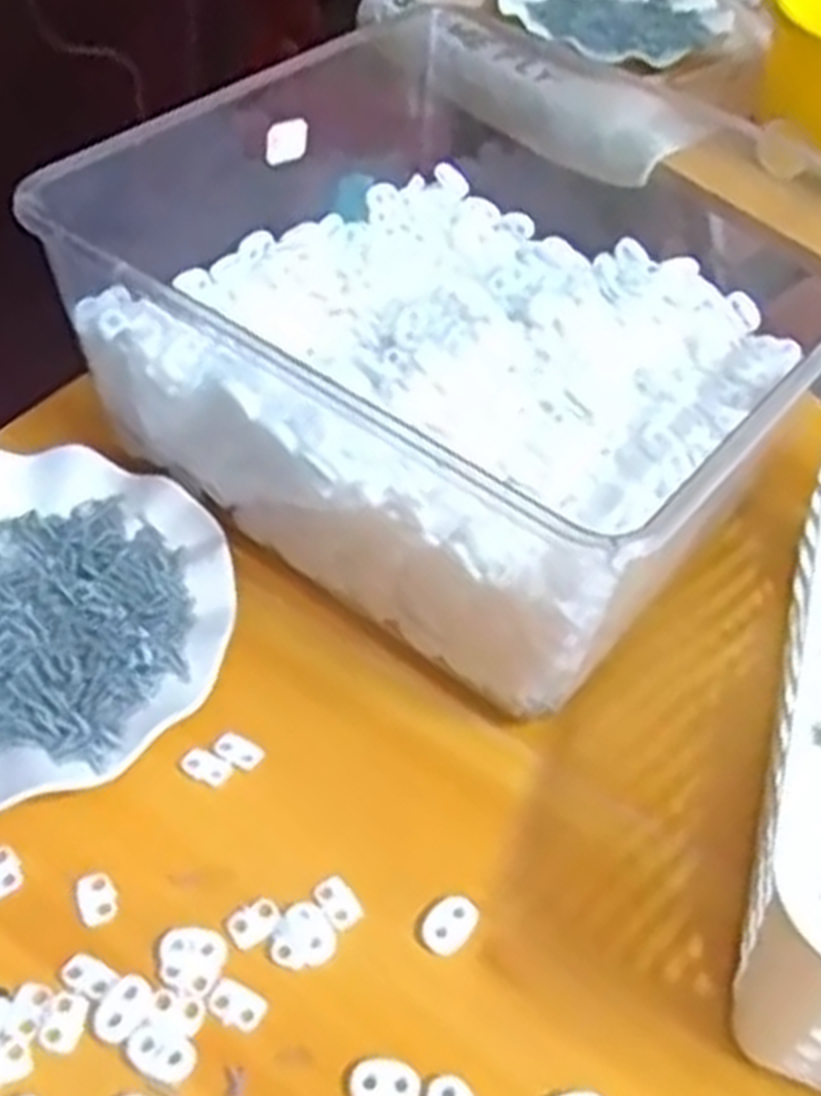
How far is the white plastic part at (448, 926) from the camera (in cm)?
44.0
